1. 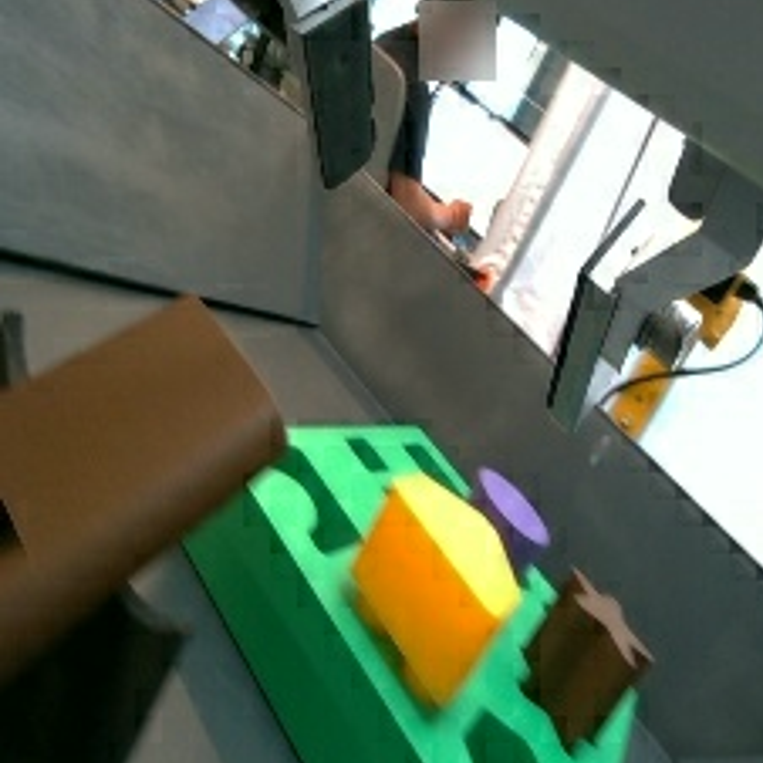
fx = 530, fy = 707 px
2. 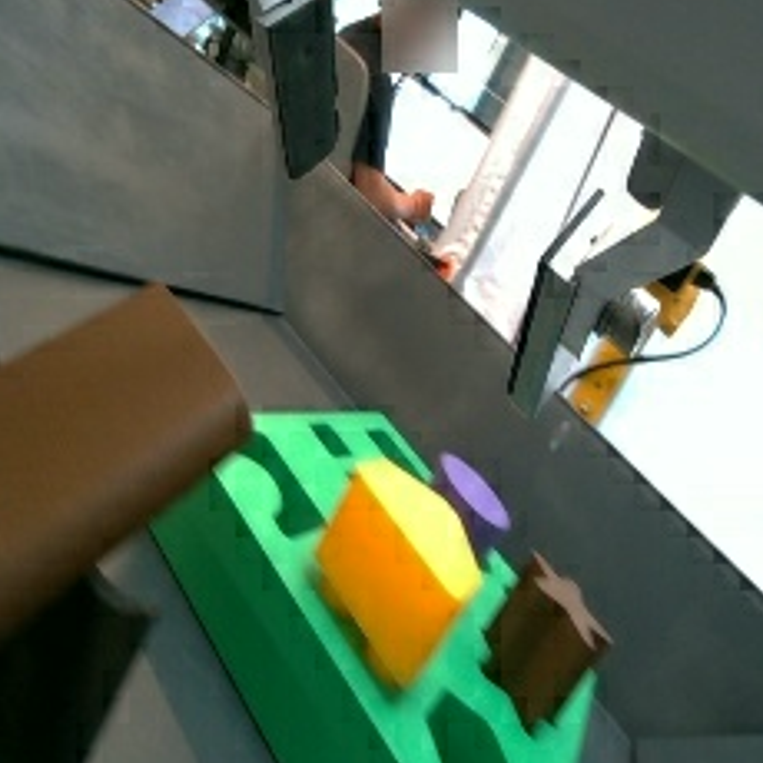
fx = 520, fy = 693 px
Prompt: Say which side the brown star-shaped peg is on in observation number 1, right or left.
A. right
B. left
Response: A. right

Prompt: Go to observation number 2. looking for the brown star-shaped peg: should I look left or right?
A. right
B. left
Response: A. right

